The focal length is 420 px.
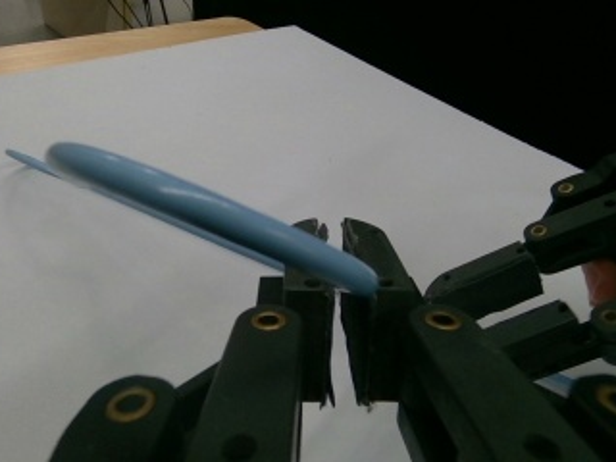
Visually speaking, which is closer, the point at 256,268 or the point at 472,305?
the point at 472,305

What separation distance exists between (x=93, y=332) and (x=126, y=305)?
0.02 meters

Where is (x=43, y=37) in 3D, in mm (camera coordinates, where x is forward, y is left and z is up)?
(1566, 1033, 755)

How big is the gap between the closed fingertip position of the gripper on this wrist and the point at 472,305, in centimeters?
7.1

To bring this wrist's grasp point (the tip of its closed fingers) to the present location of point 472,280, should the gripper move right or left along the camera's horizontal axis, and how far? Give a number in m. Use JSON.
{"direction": "right", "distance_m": 0.053}

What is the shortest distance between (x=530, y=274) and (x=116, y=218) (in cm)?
20.6

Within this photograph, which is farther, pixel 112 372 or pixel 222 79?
pixel 222 79

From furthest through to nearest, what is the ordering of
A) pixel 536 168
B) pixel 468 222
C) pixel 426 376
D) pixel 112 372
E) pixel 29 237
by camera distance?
1. pixel 536 168
2. pixel 468 222
3. pixel 29 237
4. pixel 112 372
5. pixel 426 376

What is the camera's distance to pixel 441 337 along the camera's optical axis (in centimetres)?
6.9

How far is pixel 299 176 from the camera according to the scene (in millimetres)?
303

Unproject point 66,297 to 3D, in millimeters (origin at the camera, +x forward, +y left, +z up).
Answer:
(190, 114, -31)

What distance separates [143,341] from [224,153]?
15.9 cm

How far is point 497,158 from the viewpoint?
39.3 cm

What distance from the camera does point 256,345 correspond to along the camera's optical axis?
67 millimetres

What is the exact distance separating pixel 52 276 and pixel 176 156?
0.393ft

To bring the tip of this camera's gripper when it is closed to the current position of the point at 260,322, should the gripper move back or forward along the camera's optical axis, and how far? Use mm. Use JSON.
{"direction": "back", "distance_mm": 41}

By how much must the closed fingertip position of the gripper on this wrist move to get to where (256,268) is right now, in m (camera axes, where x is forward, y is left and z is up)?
(0.116, 0.032, -0.013)

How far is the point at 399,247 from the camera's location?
27.2 cm

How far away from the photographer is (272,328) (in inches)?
2.79

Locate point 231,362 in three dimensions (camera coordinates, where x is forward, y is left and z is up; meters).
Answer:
(0.063, 0.012, -0.020)

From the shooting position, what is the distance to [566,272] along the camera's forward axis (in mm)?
291

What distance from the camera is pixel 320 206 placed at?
0.28 metres

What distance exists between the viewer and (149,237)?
228 mm

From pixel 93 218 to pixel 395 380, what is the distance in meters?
0.20

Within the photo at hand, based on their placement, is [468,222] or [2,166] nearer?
[2,166]

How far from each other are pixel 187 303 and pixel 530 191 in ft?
0.99

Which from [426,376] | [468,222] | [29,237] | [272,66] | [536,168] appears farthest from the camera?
[272,66]
